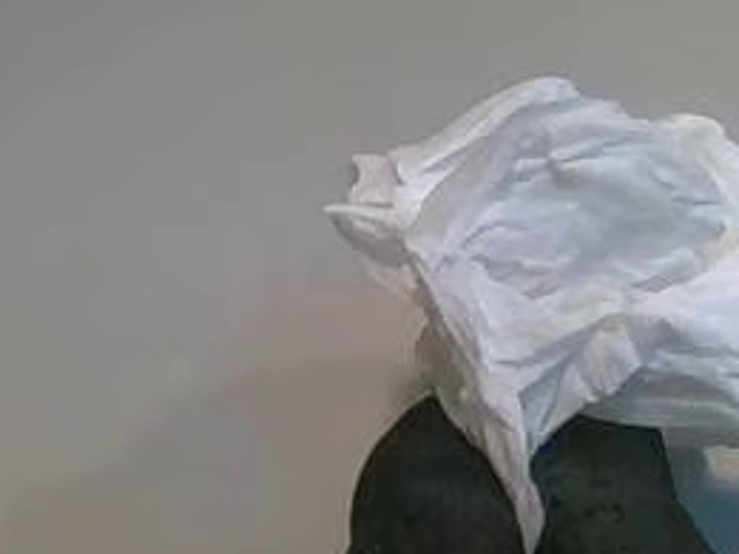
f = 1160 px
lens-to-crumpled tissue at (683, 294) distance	9.9 centimetres.
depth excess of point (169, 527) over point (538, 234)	3.0 centimetres.
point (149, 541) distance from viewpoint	13.1 centimetres.
